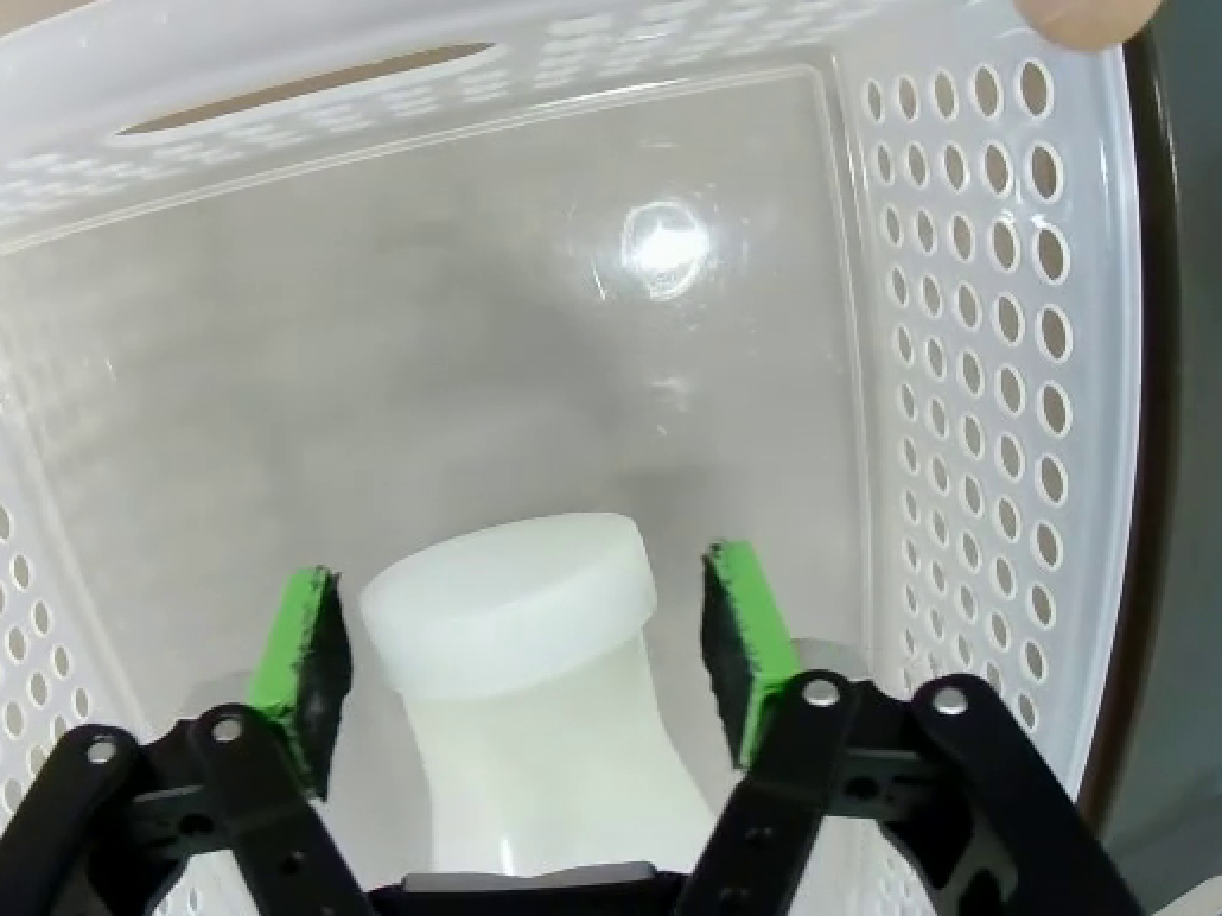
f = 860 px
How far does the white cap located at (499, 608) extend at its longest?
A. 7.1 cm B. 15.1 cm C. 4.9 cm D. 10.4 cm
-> C. 4.9 cm
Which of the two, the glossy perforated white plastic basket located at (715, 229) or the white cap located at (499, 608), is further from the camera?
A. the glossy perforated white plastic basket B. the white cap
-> A. the glossy perforated white plastic basket
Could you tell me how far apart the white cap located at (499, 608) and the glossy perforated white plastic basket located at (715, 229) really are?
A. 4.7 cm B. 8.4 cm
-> B. 8.4 cm
